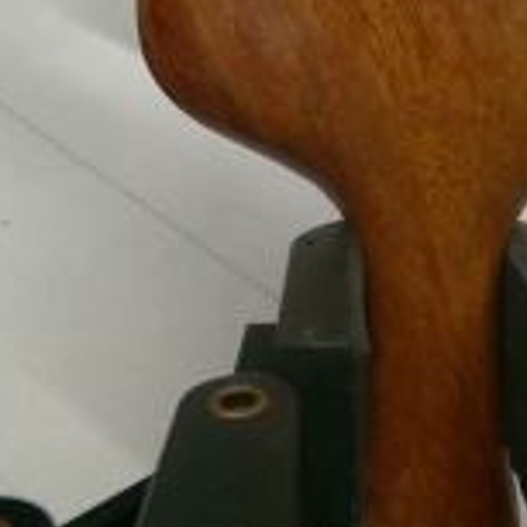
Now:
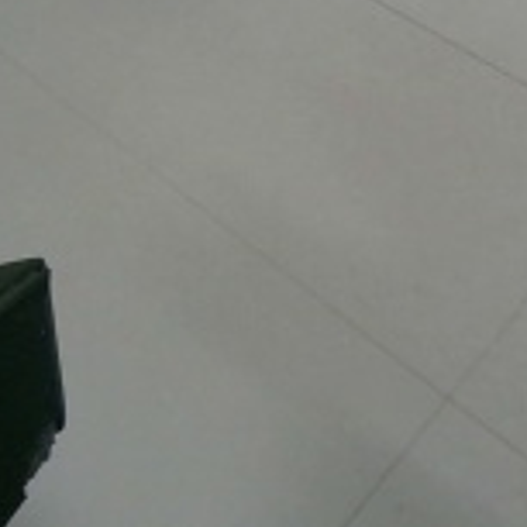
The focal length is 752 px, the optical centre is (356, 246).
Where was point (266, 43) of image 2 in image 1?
[168, 353]
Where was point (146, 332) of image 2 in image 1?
out of view
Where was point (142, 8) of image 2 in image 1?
[43, 310]
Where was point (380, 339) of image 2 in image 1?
out of view
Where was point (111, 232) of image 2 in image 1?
out of view
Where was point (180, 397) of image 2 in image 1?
out of view
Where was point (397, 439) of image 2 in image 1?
out of view
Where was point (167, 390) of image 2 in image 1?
out of view
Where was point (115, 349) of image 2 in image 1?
out of view
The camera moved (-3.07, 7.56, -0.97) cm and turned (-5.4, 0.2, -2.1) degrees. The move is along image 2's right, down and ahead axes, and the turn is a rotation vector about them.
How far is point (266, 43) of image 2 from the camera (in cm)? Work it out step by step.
In image 1: (168, 353)
Lens distortion: small
With the camera's turn undone = (168, 353) rotated by (5.4, -0.2, 2.1) degrees = (164, 275)
Disparity in y = 275 − 43 = 232 px
Pixels from centre = 275 − 246 = 29 px
Depth = (focal length × move down − pixels from centre × move ahead) / disparity = (752 × 7.56 − 29 × (-0.97)) / 232 = (5685.12 − (-28.13)) / 232 = 5713.25 / 232 = 24.6 cm
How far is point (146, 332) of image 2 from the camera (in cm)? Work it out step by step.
In image 1: out of view, so can't triangulate
Estimated depth ≈ 20.3 cm
